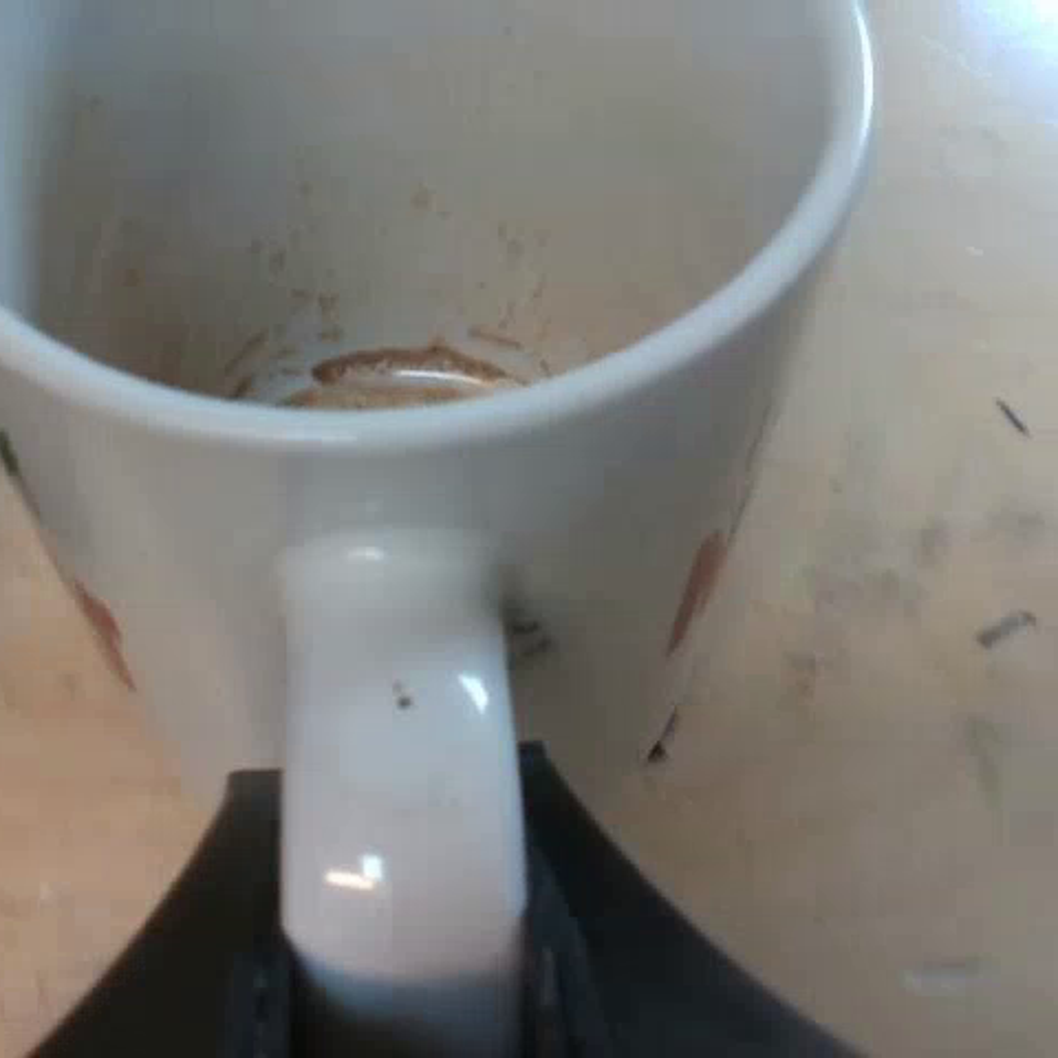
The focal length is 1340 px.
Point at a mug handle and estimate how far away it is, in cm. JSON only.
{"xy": [404, 891], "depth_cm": 8.4}
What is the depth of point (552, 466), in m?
0.099
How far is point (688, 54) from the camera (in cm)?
13.3
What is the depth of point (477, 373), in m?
0.183
